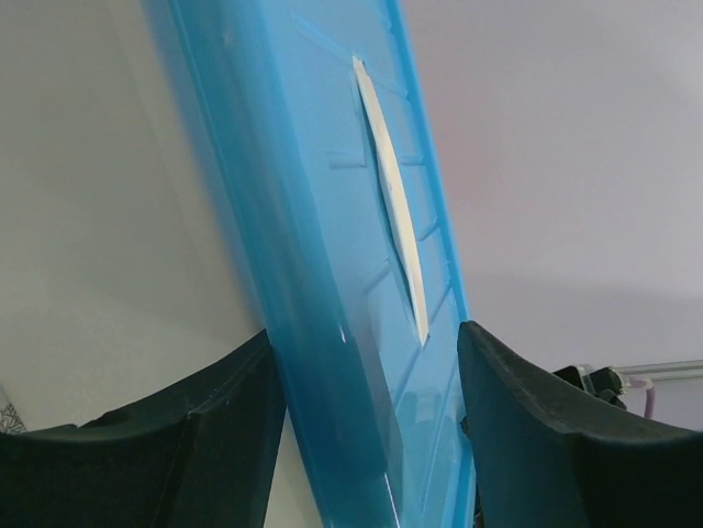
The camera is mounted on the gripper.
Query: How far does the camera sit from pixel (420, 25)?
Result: ~53.0 centimeters
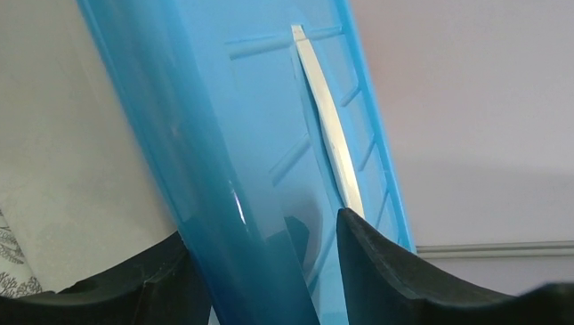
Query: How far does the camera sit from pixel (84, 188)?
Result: ~29.1 centimeters
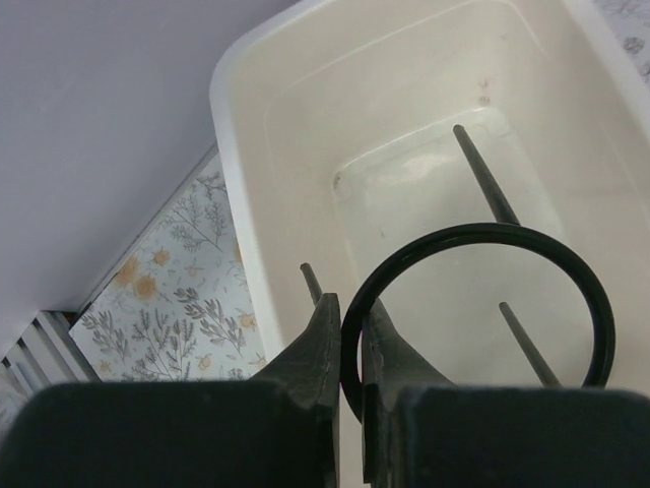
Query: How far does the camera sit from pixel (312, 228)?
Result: ~35.4 centimeters
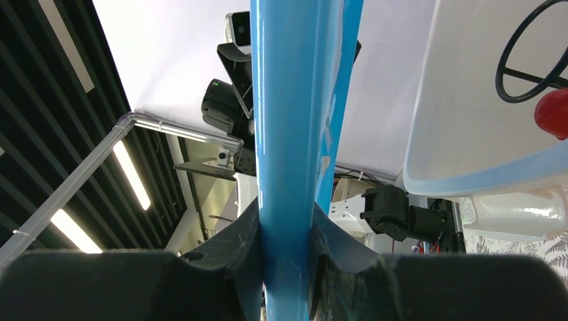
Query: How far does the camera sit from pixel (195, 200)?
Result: ~368.9 centimeters
